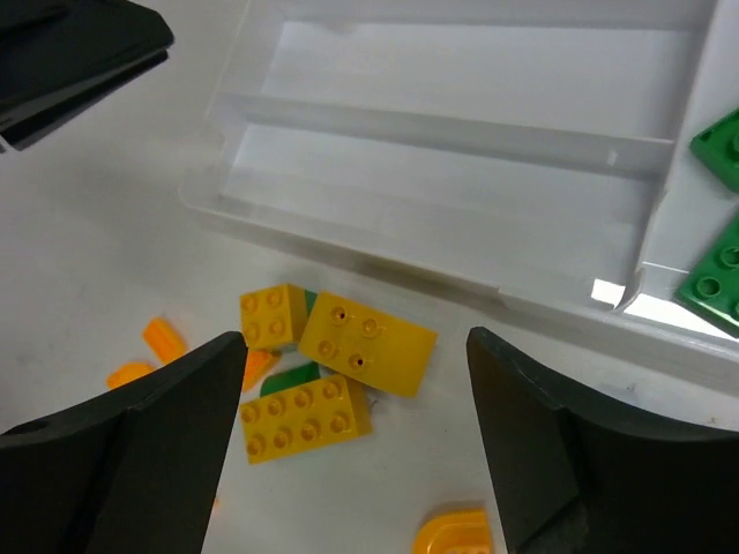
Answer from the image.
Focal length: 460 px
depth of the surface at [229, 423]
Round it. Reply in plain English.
The estimated depth of the surface at [229, 423] from the camera is 13 centimetres.
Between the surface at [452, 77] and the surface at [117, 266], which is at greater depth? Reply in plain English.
Of the surface at [452, 77] and the surface at [117, 266], the one with the larger depth is the surface at [117, 266].
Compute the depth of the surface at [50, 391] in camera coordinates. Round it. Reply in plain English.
The scene depth at the surface at [50, 391] is 35 centimetres.
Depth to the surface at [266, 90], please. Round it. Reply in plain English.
In this image, the depth of the surface at [266, 90] is roughly 32 centimetres.
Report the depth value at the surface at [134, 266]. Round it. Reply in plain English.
The depth of the surface at [134, 266] is 34 centimetres.
